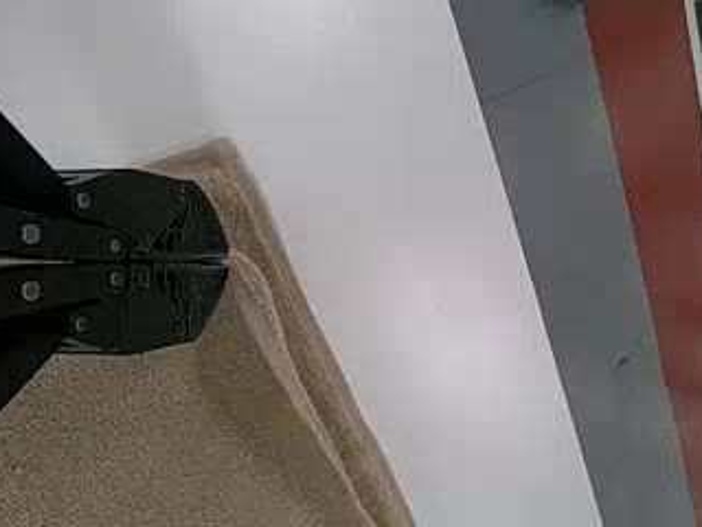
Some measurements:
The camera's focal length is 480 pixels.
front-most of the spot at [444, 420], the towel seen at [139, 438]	The towel seen at [139, 438].
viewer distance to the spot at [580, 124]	67 inches.
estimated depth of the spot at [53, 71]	9 inches.
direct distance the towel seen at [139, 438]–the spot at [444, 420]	8 inches.
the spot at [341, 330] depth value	12 inches.
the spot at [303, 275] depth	11 inches.
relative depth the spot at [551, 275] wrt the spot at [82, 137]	56 inches.
